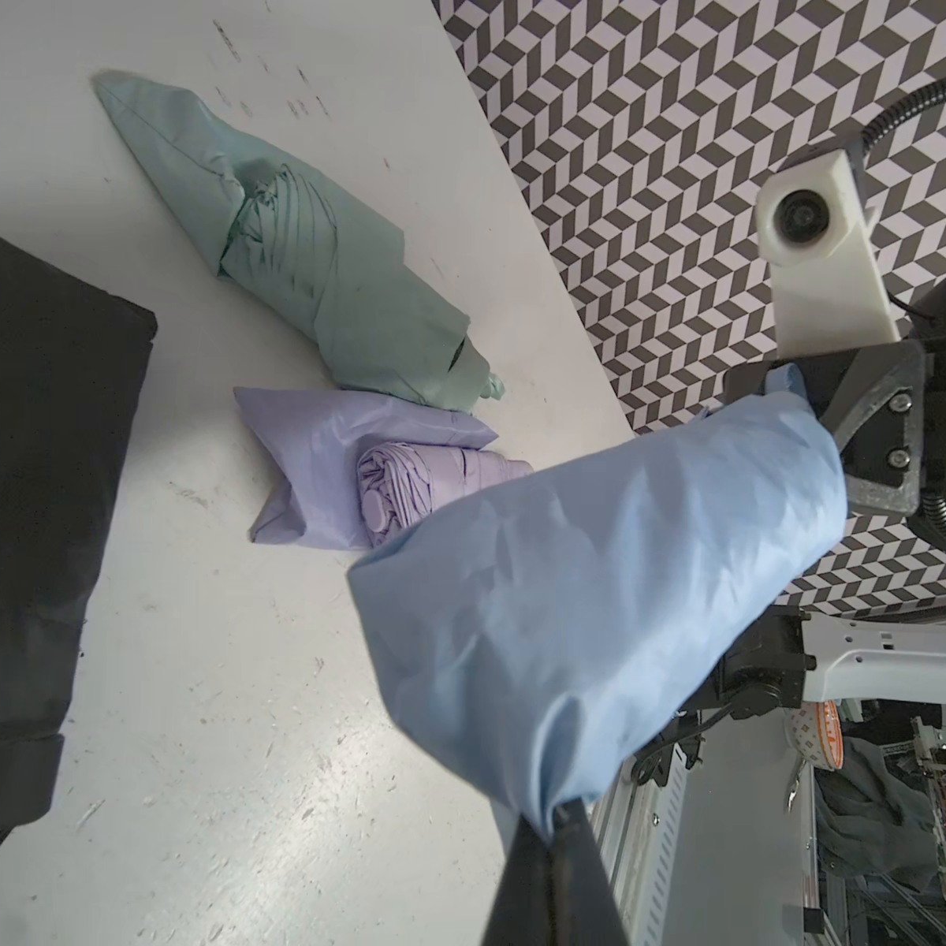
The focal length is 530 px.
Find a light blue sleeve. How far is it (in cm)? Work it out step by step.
Position in the image: (608, 590)
Edges: (515, 480), (713, 666)
Size in pixels = √((713 - 515)² + (666 - 480)²) = 272 px
True size ≈ 5.6 cm
Depth = focal length · true size / size in pixels = 530 · 5.6 / 272 = 10.9 cm
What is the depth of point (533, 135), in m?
0.621
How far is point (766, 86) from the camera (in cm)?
52.8
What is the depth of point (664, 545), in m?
0.115
